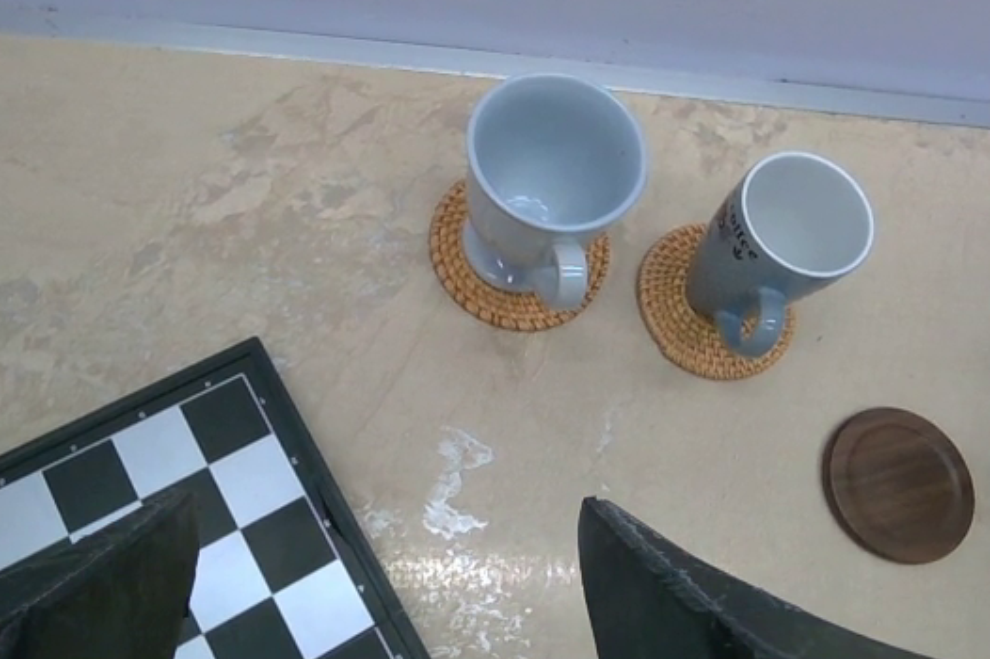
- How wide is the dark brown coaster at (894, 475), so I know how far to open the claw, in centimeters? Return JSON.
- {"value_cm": 9.0}
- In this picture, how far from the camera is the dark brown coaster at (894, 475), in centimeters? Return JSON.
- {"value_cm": 41.6}
